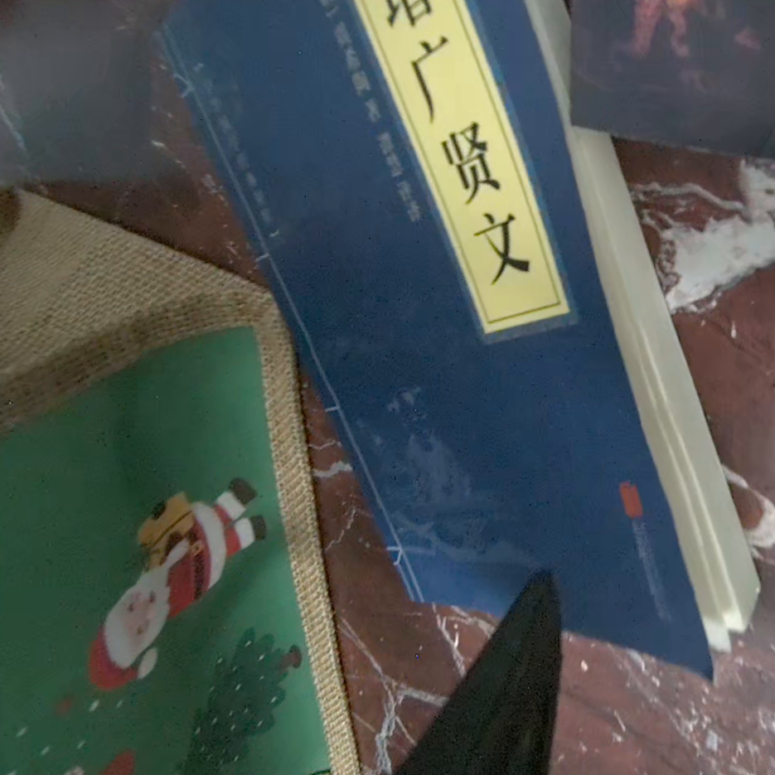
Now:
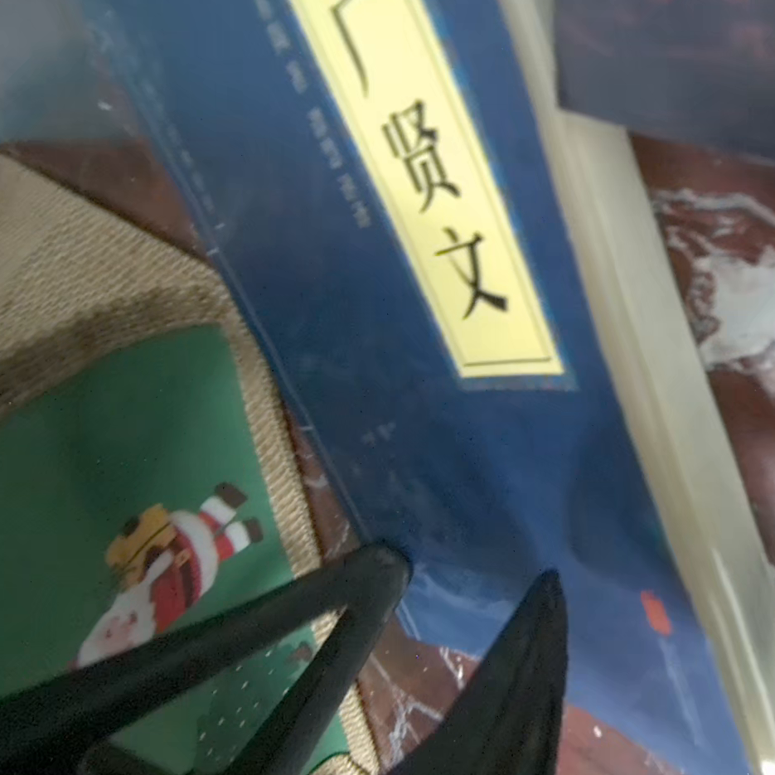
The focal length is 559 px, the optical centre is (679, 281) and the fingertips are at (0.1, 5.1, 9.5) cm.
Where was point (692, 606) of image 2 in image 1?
[663, 485]
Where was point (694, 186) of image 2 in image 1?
[660, 180]
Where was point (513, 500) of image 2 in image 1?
[520, 435]
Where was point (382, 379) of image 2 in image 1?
[413, 346]
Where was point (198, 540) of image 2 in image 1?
[211, 533]
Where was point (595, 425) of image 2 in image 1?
[594, 348]
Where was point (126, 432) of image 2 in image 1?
[165, 420]
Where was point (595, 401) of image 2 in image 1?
[595, 330]
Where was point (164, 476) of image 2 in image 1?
[190, 466]
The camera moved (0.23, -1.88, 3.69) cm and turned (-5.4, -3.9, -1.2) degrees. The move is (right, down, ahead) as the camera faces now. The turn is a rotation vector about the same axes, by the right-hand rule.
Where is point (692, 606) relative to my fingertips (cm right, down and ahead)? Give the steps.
Same point in image 1: (663, 485)
Lens distortion: small
With the camera's turn undone = (663, 485) rotated by (5.4, 3.9, 1.2) degrees = (697, 427)
Disparity in y = 427 - 606 = -179 px
Pixels from centre = 427 - 281 = 146 px
Depth = (focal length · move down - pixels from centre · move ahead) / disparity = (559 · (-1.88) - 146 · 3.69) / (-179) = (-1050.92 - 538.74) / (-179) = -1589.66 / (-179) = 8.9 cm
Right of the camera ≈ 0.2 cm
Down from the camera ≈ 4.8 cm
Offset = (right, down, depth) - fingertips = (0.2, 4.8, 8.9) - (0.1, 5.1, 9.5) = (0.1, -0.3, -0.6) cm
Would closing now pinch that exact spot? yes
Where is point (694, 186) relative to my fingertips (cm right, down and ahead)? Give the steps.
Same point in image 1: (660, 180)
Lens distortion: small, but non-square pixels can throw off triangulation
Estimated depth ≈ 8.2 cm
Right of the camera = (x - centre x) · depth / focal length = (694 - 679) · 8.2 / 559 = 0.2 cm
Down from the camera = (y - centre y) · depth / focal length = (186 - 281) · 8.2 / 559 = -1.4 cm
Offset = (right, down, depth) - fingertips = (0.2, -1.4, 8.2) - (0.1, 5.1, 9.5) = (0.1, -6.5, -1.3) cm
Would closing now pinch that exact spot? no
